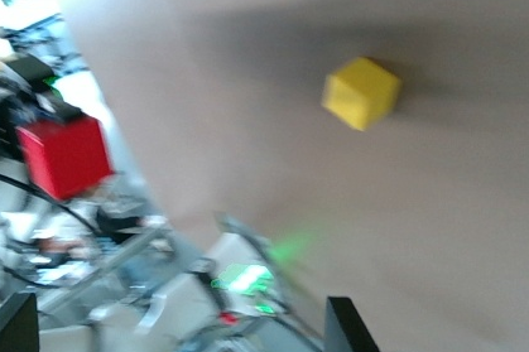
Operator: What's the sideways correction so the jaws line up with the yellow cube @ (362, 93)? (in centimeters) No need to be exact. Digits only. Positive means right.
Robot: +16
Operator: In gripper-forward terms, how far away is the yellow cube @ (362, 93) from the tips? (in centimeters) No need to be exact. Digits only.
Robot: 34
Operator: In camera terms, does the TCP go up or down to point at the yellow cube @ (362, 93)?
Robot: up
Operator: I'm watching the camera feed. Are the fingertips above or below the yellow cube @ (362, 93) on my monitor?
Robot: below
